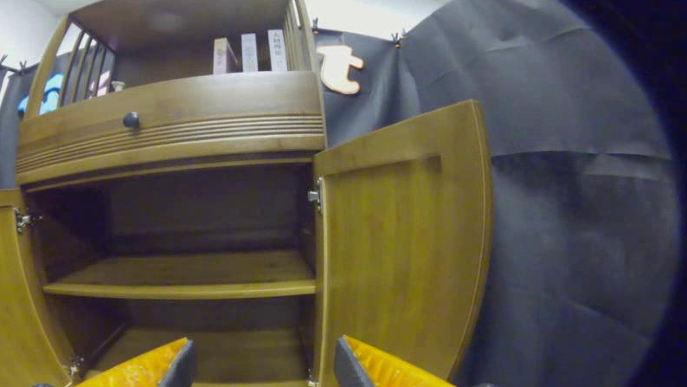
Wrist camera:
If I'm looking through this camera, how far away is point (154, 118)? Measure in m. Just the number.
0.321
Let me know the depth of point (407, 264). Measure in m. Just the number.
0.210
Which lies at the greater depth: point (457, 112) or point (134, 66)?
point (134, 66)
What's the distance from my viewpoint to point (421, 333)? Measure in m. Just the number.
0.182
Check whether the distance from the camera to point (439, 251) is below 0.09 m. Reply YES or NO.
NO
